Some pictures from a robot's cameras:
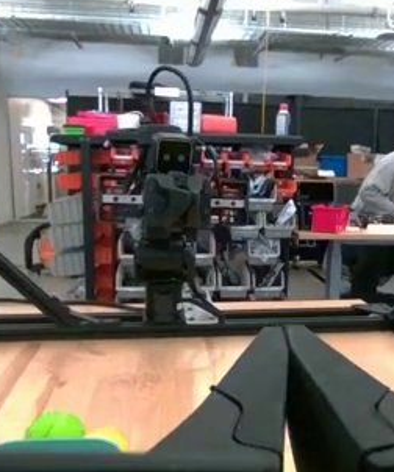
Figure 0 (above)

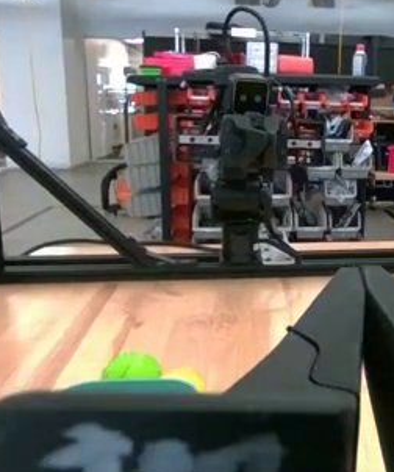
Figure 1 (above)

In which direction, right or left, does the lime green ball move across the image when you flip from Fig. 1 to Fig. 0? left
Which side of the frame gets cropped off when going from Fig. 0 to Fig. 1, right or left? right
